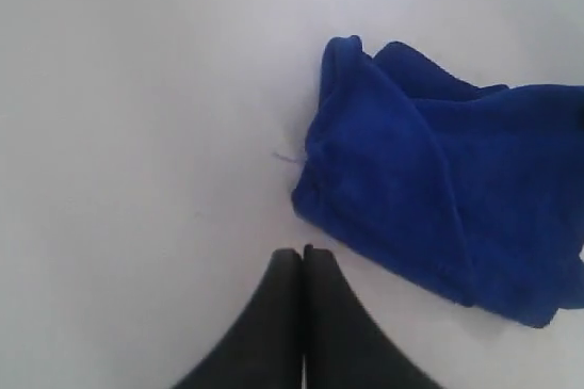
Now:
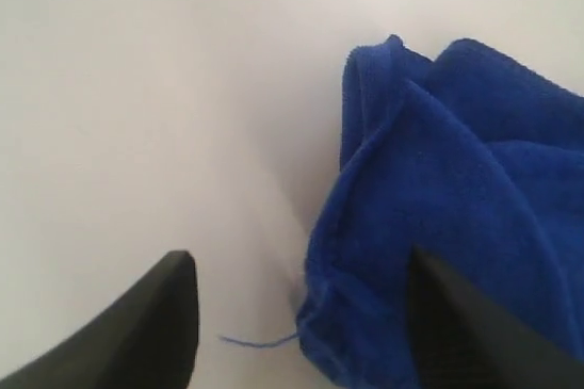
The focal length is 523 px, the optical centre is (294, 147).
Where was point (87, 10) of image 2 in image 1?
[154, 7]
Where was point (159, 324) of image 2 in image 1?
on the gripper
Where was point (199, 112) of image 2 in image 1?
[228, 74]
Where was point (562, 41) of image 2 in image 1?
[458, 52]
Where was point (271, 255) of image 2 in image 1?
[276, 160]
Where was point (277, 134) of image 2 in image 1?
[277, 92]
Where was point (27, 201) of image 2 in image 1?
[125, 116]
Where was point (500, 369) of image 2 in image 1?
on the gripper
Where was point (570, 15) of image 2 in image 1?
[464, 37]
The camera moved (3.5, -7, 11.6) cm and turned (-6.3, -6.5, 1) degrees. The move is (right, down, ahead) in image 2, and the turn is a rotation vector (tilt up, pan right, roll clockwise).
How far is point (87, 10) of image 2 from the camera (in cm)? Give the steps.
Match in image 1: (154, 7)
Lens distortion: small
Without the rotation = (154, 7) rotated by (6.3, 6.5, -1) degrees = (209, -51)
Disparity in x = 209 − 87 = 122 px
Pixels from centre = 209 − 294 = -85 px
Depth = (focal length × move right − pixels from centre × move ahead) / disparity = (523 × 3.5 − (-85) × 11.6) / 122 = (1830.5 − (-986)) / 122 = 2816.5 / 122 = 23.1 cm
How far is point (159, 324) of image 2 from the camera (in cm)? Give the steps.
Match in image 1: it moves with the camera, so can't triangulate
Depth ≈ 9.0 cm
